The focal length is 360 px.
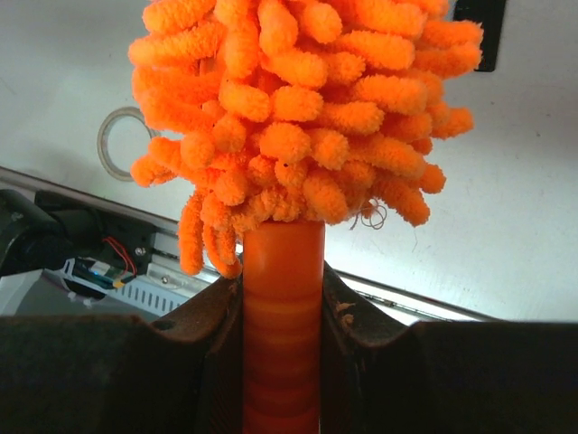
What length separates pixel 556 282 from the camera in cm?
34.7

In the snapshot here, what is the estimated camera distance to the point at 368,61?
0.090m

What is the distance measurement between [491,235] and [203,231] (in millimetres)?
343

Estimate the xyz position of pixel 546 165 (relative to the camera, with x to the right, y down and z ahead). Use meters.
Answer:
(0.248, -0.053, 0.339)

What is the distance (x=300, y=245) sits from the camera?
0.104 meters

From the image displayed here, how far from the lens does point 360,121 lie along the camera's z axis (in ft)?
0.290

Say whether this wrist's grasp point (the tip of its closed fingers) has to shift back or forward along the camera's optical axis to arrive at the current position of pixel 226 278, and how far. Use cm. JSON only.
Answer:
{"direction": "back", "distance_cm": 3.2}

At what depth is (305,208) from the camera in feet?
0.328

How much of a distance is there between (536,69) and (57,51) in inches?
22.53

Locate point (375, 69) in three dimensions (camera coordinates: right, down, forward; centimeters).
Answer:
(2.2, -3.9, 9.2)

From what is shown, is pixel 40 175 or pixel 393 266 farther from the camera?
pixel 40 175

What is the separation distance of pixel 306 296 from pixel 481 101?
33.4 cm

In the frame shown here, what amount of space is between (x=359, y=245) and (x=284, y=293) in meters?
0.303

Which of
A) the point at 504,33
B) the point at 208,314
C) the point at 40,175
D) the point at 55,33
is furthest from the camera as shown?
the point at 40,175

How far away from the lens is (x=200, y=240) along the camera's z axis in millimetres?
105

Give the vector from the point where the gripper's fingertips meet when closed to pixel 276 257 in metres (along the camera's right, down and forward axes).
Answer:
(-0.002, -0.007, -0.046)

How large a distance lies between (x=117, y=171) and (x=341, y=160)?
1.498ft

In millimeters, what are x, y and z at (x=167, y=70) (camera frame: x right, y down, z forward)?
(-32, -40, 95)

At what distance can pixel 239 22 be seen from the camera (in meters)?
0.086

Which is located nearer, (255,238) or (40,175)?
(255,238)

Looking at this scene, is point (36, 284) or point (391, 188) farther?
point (36, 284)

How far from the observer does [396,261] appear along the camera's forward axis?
388 millimetres

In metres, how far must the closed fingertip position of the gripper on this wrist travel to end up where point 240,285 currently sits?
0.034

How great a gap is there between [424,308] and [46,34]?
0.596m

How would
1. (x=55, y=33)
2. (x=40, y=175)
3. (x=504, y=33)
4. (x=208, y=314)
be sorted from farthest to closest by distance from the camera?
(x=40, y=175)
(x=55, y=33)
(x=504, y=33)
(x=208, y=314)

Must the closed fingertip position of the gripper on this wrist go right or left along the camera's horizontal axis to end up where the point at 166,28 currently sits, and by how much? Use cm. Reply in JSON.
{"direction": "left", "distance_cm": 3.0}

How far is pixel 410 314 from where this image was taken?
1.274ft
